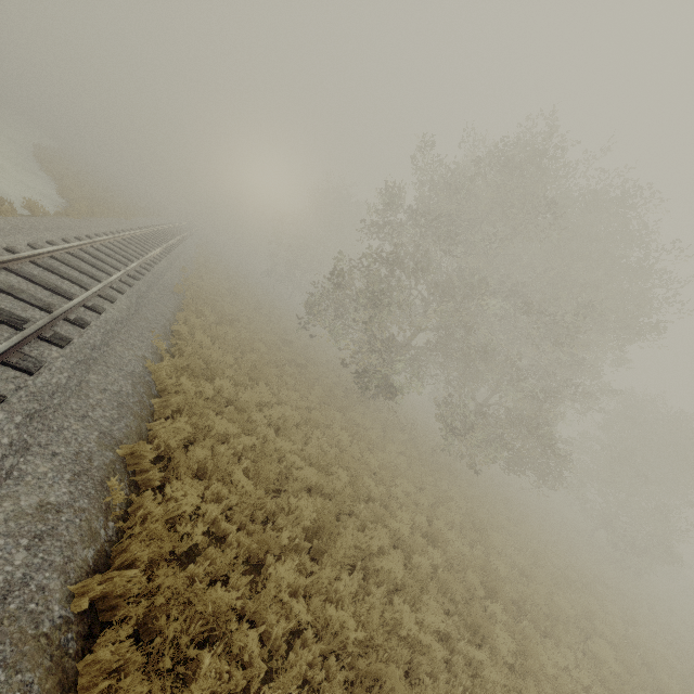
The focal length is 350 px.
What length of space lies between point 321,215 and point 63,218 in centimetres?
3198

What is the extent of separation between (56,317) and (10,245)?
13.4 feet

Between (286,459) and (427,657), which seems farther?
(286,459)

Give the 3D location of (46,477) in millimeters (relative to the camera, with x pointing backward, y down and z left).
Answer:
(-4141, 1559, 3591)

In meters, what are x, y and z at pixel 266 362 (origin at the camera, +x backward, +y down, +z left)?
(-15.23, 0.69, 3.54)

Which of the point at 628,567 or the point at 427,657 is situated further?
the point at 628,567

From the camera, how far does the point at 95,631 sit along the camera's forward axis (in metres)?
3.47

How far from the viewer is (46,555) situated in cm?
344

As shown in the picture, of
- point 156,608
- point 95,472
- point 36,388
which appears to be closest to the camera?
point 156,608

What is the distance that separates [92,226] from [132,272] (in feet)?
19.7

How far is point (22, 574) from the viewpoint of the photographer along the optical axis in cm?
319

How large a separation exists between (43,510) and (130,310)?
755 cm

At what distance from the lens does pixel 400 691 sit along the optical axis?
4621 mm

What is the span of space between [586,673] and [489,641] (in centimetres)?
324

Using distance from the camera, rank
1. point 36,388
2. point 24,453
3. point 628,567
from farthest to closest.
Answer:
point 628,567, point 36,388, point 24,453

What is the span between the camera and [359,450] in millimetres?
12484

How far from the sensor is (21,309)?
21.7ft

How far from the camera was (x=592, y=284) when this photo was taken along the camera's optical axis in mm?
17375

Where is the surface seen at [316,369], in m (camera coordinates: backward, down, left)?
(-19.53, 1.25, 1.74)

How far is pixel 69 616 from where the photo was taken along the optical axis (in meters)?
3.27

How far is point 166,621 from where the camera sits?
3.81 metres

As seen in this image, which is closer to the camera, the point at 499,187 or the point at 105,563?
the point at 105,563
